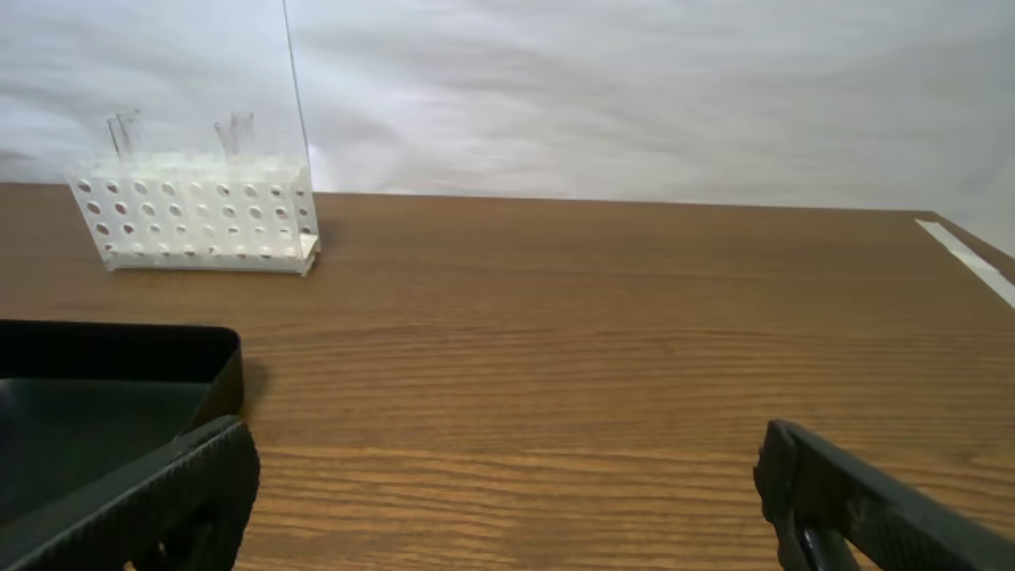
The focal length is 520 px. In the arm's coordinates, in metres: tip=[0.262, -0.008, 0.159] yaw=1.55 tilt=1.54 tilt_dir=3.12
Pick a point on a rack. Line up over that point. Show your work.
Rack: pixel (200, 214)
Going straight down, the gripper lands: below the image
Gap right in the image ≈ -0.258 m
Gap up in the image ≈ 0.327 m
Image right, in the arm's axes = (cos(yaw), sin(yaw)) = (cos(1.55), sin(1.55)) = (0.021, 1.000)
Image up, in the arm's axes = (-sin(yaw), cos(yaw)) = (-1.000, 0.021)
Move = gap right · image right + gap up · image up = -0.258 · (0.021, 1.000) + 0.327 · (-1.000, 0.021) = (-0.332, -0.251) m
Target = tip + move = (0.262, -0.008) + (-0.332, -0.251) = (-0.070, -0.259) m
Length of the move = √((-0.332)² + (-0.251)²) = 0.416 m
Lined up to begin with (within 0.02 m)? 0.416 ≥ 0.02, so no
